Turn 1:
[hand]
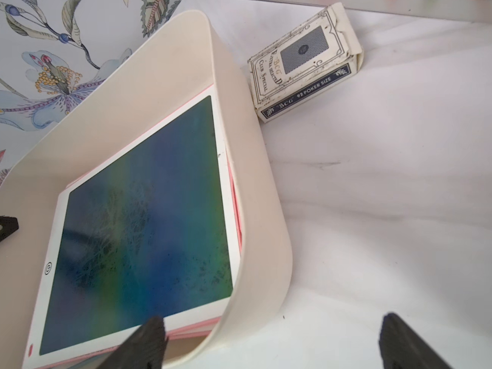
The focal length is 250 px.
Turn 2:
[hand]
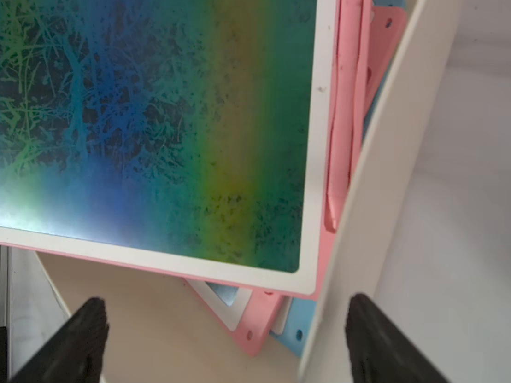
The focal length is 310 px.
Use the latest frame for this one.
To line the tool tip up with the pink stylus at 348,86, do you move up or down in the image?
up
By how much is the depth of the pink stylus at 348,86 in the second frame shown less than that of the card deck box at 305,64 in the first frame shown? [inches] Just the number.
3.3
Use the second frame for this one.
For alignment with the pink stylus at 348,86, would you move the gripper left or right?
right
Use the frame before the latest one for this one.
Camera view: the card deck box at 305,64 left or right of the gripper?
right
